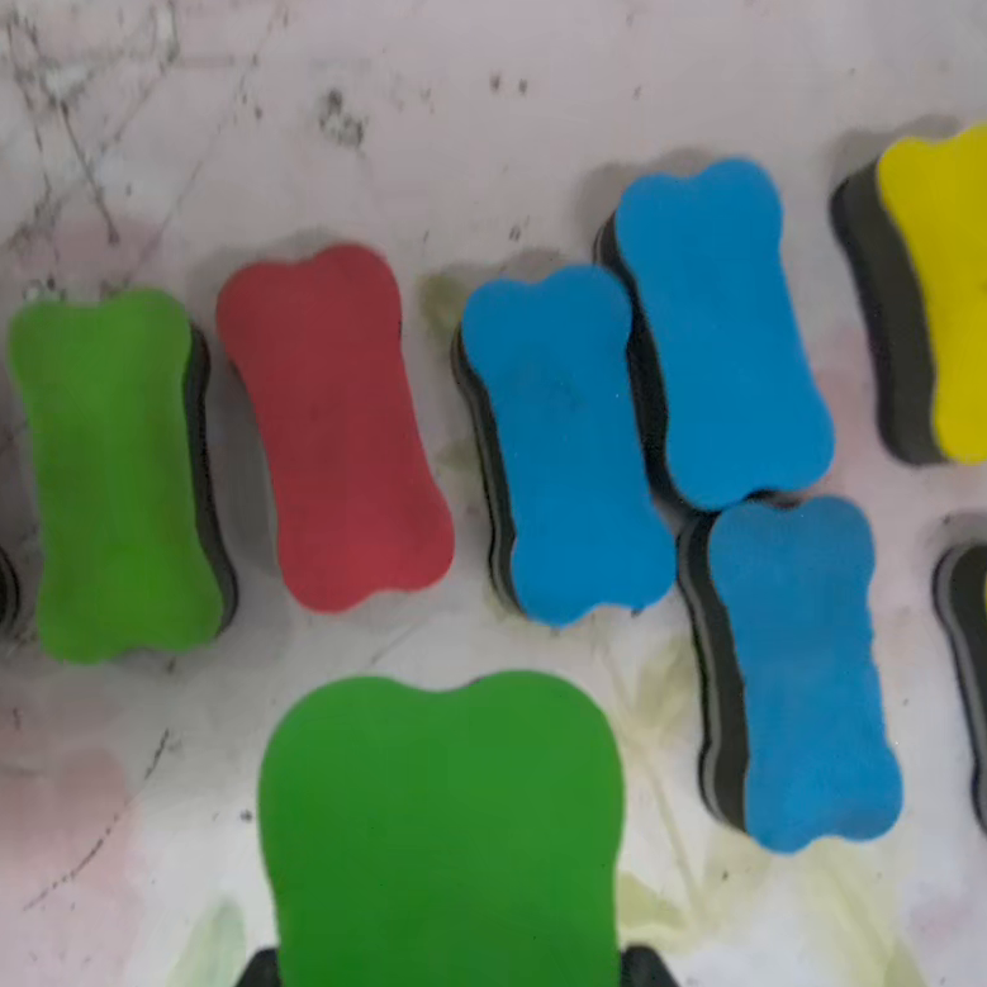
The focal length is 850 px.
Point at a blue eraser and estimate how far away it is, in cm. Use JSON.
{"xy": [692, 236], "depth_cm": 18.9}
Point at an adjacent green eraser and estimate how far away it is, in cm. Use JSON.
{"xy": [109, 362], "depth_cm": 17.4}
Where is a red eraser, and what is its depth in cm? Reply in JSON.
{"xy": [304, 321], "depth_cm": 18.0}
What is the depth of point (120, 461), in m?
0.173
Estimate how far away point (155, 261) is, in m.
0.197
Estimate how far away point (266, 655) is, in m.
0.195
